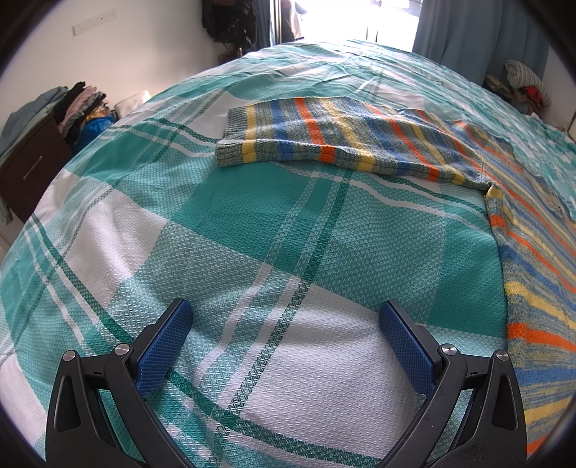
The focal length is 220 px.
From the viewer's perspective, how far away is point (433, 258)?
0.101m

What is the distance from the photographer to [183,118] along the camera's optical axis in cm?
18.7

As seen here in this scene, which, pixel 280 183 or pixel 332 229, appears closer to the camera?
pixel 332 229

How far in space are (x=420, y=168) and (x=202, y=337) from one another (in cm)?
17.3

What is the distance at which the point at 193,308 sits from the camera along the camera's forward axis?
9.6 centimetres

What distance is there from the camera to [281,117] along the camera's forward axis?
17.6cm

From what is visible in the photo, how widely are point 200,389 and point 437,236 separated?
142 millimetres

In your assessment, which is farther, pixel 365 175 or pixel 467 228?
pixel 365 175

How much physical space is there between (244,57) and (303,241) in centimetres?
48.7

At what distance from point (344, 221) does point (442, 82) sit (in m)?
0.634

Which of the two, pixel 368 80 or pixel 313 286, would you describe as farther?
pixel 368 80

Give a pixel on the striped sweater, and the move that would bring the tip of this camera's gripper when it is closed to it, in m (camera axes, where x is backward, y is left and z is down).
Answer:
[345, 143], offset (-0.019, -0.044, -0.105)

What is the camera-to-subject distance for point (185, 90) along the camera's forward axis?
24.6 centimetres

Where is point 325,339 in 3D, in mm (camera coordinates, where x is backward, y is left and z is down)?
(-87, -17, 43)

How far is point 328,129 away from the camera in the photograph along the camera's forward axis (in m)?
0.161

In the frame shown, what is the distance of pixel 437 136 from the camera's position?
0.165 metres

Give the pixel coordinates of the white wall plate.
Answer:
(94, 25)

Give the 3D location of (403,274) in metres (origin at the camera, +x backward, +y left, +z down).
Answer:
(-0.101, -0.059, 0.018)

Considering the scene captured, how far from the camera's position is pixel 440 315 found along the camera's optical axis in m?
0.086
